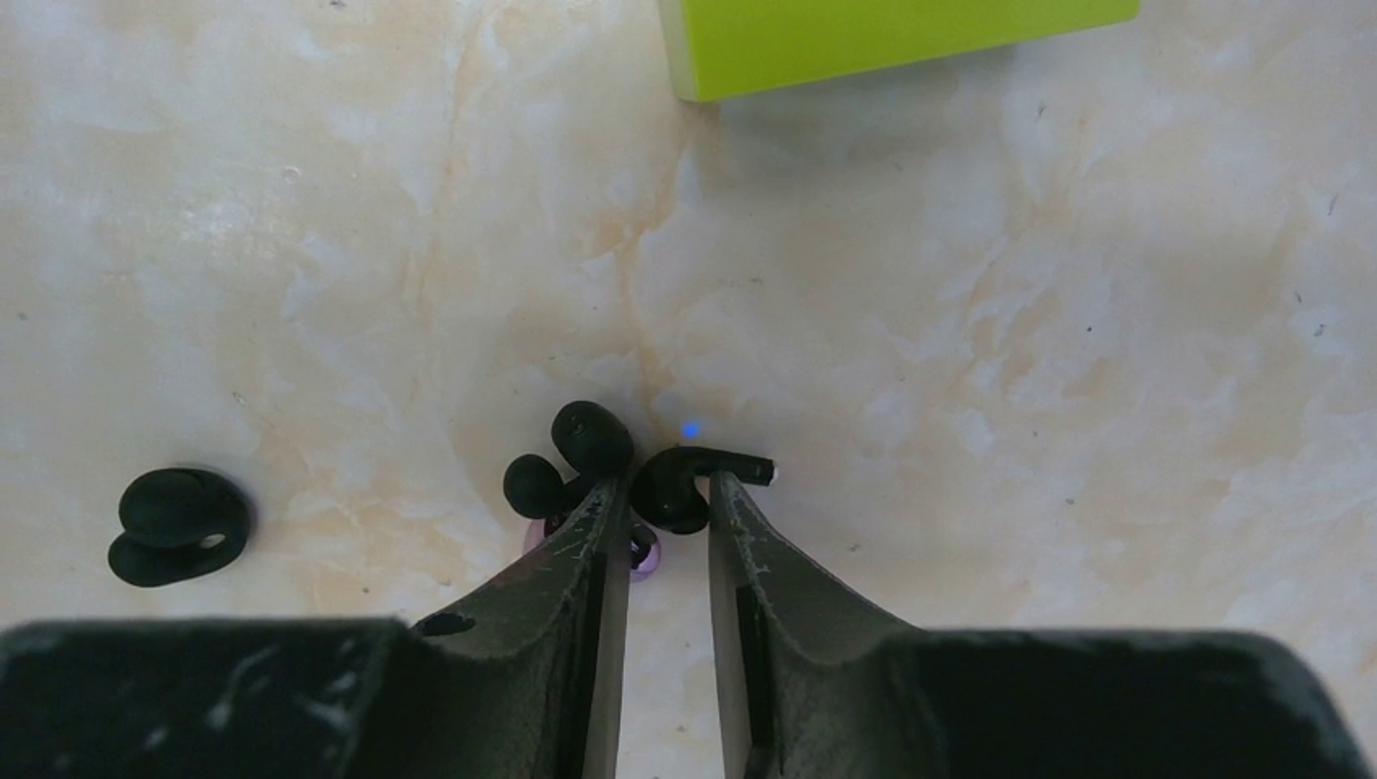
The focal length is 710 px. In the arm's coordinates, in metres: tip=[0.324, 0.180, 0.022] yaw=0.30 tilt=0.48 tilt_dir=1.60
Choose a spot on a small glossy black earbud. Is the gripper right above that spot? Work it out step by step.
Small glossy black earbud: at (666, 502)
Spot straight below the gripper: (670, 491)
Error right in the picture ≈ -0.001 m
Error up in the picture ≈ -0.003 m
Picture right, in the arm's axes = (cos(yaw), sin(yaw)) = (cos(0.30), sin(0.30)) = (0.955, 0.296)
Picture up, in the arm's axes = (-sin(yaw), cos(yaw)) = (-0.296, 0.955)
Move = error right × picture right + error up × picture up = -0.001 × (0.955, 0.296) + (-0.003) × (-0.296, 0.955) = (0.000, -0.003) m
New position = tip + move = (0.324, 0.180) + (0.000, -0.003) = (0.324, 0.177) m
Distance to move = √(0.000² + (-0.003)²) = 0.003 m
Lined up (within 0.02 m)? 0.003 < 0.02, so yes
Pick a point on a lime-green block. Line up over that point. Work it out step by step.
Lime-green block: at (747, 44)
Spot straight below the gripper: (670, 491)
Error right in the picture ≈ 0.008 m
Error up in the picture ≈ 0.083 m
Picture right, in the arm's axes = (cos(yaw), sin(yaw)) = (cos(0.30), sin(0.30)) = (0.955, 0.296)
Picture up, in the arm's axes = (-sin(yaw), cos(yaw)) = (-0.296, 0.955)
Move = error right × picture right + error up × picture up = 0.008 × (0.955, 0.296) + 0.083 × (-0.296, 0.955) = (-0.017, 0.082) m
New position = tip + move = (0.324, 0.180) + (-0.017, 0.082) = (0.307, 0.262) m
Distance to move = √((-0.017)² + 0.082²) = 0.084 m
Lined up before the move (within 0.02 m)? 0.084 ≥ 0.02, so no
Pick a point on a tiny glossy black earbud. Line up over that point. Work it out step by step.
Tiny glossy black earbud: at (184, 510)
Spot straight below the gripper: (670, 491)
Error right in the picture ≈ -0.096 m
Error up in the picture ≈ 0.002 m
Picture right, in the arm's axes = (cos(yaw), sin(yaw)) = (cos(0.30), sin(0.30)) = (0.955, 0.296)
Picture up, in the arm's axes = (-sin(yaw), cos(yaw)) = (-0.296, 0.955)
Move = error right × picture right + error up × picture up = -0.096 × (0.955, 0.296) + 0.002 × (-0.296, 0.955) = (-0.092, -0.027) m
New position = tip + move = (0.324, 0.180) + (-0.092, -0.027) = (0.232, 0.153) m
Distance to move = √((-0.092)² + (-0.027)²) = 0.096 m
Lined up before the move (within 0.02 m)? 0.096 ≥ 0.02, so no
